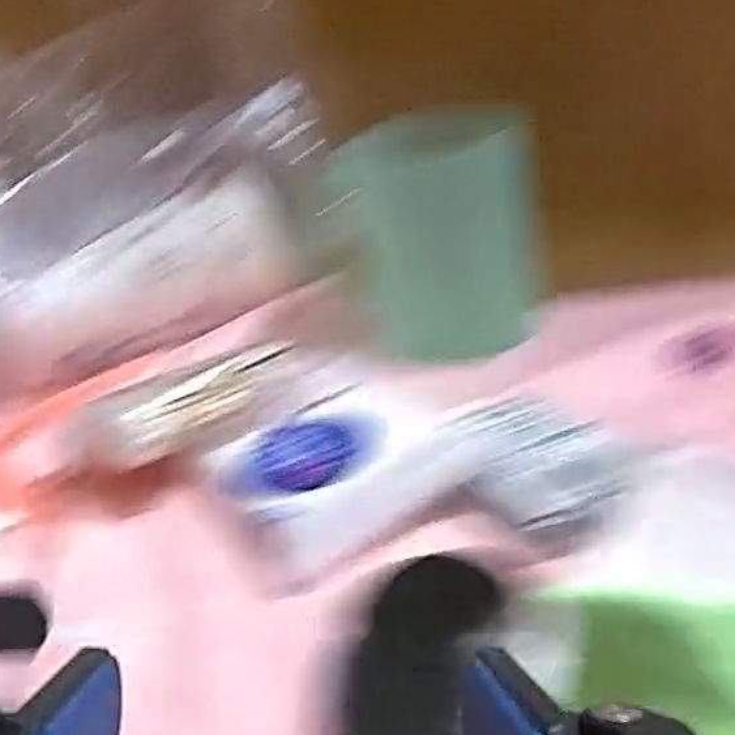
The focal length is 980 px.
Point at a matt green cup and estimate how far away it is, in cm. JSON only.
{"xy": [440, 239], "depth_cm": 41.0}
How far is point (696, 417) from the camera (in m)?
0.314
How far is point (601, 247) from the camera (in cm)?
47.8
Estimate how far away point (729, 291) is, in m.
0.395
